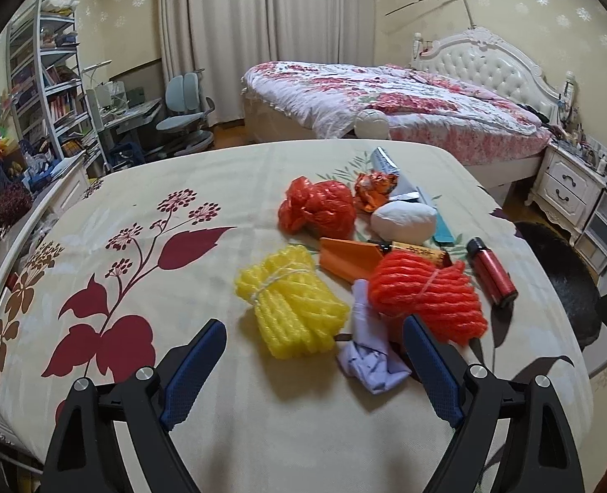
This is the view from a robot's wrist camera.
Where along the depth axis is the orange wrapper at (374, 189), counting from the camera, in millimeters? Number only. 241
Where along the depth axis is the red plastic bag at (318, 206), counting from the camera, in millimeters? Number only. 217
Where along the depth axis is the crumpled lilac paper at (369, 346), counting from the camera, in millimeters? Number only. 139
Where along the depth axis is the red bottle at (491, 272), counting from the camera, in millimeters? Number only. 175
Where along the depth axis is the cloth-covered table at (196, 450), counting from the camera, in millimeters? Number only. 106
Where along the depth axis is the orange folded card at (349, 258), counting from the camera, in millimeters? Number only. 193
